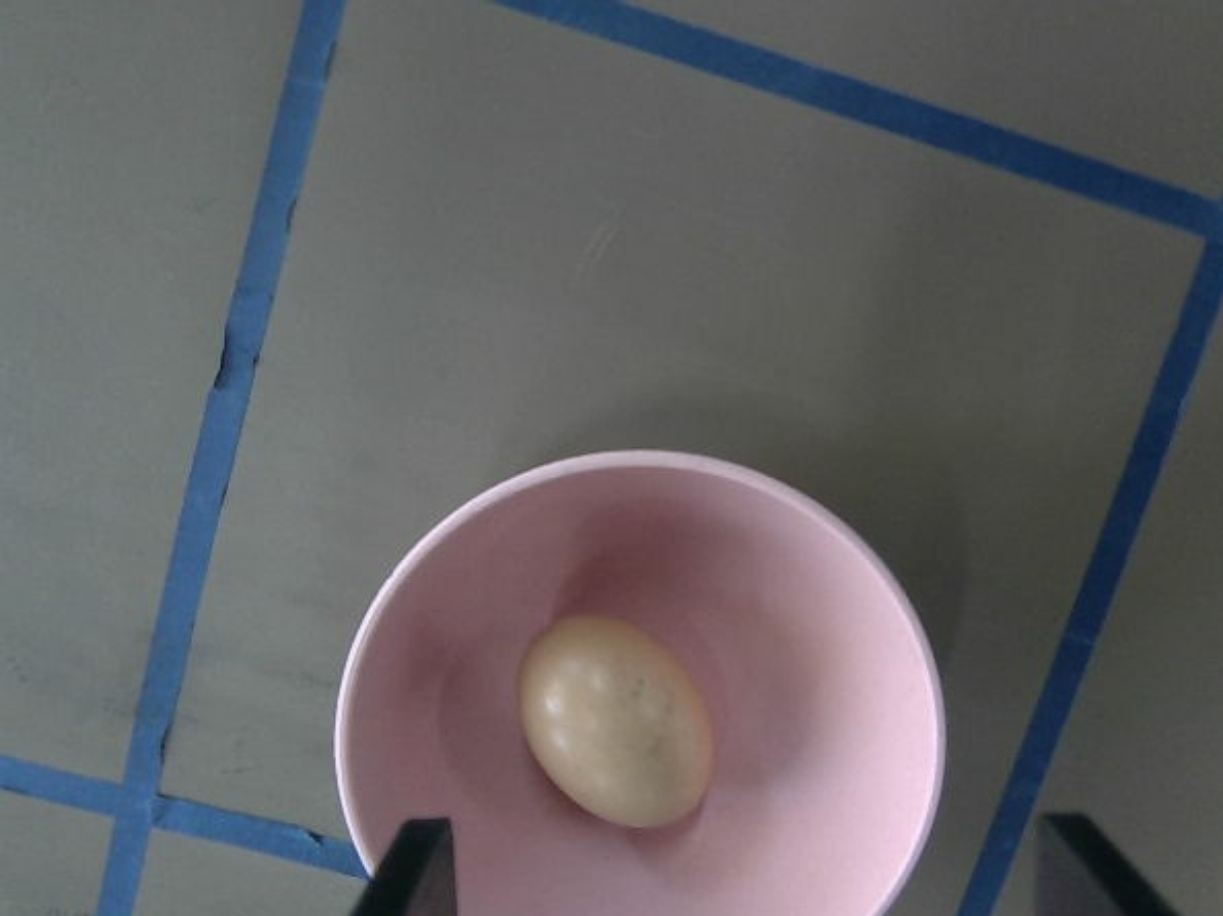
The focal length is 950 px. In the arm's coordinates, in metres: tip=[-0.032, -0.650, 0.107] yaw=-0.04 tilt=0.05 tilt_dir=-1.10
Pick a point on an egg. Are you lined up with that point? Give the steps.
Egg: at (614, 715)
Where the gripper would land: (702, 659)
Gap right in the image ~ -0.024 m
Gap up in the image ~ -0.008 m
Image right, in the arm's axes = (cos(yaw), sin(yaw)) = (cos(-0.04), sin(-0.04)) = (0.999, -0.040)
Image up, in the arm's axes = (-sin(yaw), cos(yaw)) = (0.040, 0.999)
Move = gap right * image right + gap up * image up = -0.024 * (0.999, -0.040) + (-0.008) * (0.040, 0.999) = (-0.024, -0.007) m
Goal = tip + move = (-0.032, -0.650) + (-0.024, -0.007) = (-0.056, -0.657) m
Distance to move = sqrt((-0.024)**2 + (-0.007)**2) = 0.025 m
Lined up (within 0.02 m)? 0.025 >= 0.02, so no
